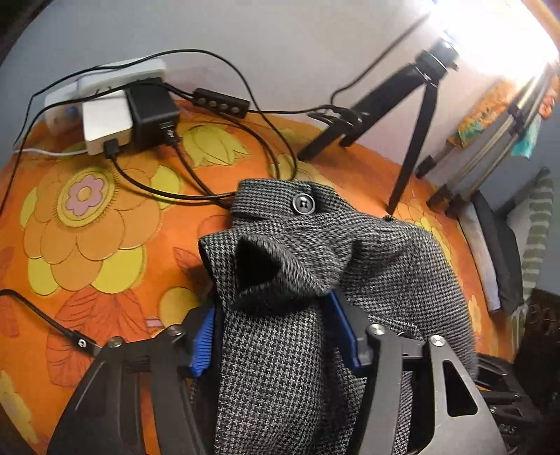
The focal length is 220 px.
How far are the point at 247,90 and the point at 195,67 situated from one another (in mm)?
71

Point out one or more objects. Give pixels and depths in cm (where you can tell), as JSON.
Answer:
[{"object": "black tripod", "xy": [422, 124], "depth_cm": 15.2}, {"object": "buttoned waistband", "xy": [303, 203], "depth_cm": 14.1}, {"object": "orange floral cloth", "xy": [88, 228]}]

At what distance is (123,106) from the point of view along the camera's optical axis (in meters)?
0.126

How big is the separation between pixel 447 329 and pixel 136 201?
0.239 meters

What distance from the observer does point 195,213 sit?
146 millimetres

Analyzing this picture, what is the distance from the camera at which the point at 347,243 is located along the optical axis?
10.9 cm

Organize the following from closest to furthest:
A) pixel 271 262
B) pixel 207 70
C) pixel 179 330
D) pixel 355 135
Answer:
1. pixel 179 330
2. pixel 271 262
3. pixel 207 70
4. pixel 355 135

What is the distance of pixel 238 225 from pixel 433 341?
0.427 feet

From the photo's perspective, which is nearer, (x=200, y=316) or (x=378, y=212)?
(x=200, y=316)

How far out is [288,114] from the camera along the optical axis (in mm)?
257

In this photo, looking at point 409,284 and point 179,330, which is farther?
point 409,284

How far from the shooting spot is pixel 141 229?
0.125 m

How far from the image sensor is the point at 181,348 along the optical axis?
0.221ft

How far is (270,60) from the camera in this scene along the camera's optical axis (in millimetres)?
188

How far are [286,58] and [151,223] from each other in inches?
8.79

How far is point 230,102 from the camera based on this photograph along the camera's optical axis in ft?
0.668

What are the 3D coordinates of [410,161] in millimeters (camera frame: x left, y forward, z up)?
(-140, 184, 74)

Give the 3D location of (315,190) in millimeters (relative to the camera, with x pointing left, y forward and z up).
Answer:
(-27, 143, 29)
